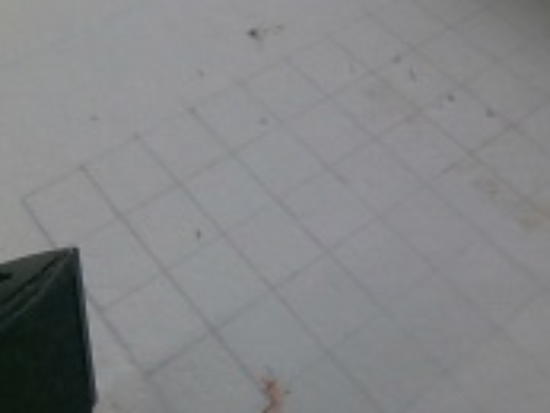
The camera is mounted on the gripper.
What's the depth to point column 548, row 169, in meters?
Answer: 0.210 meters
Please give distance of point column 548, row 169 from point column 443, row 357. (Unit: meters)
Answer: 0.075 meters
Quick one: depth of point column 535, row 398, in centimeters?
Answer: 16.5 centimeters
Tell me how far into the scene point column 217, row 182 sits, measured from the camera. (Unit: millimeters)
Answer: 212 millimeters
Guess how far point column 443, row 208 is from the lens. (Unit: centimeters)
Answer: 20.3 centimeters
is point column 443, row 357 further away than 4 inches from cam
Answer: yes
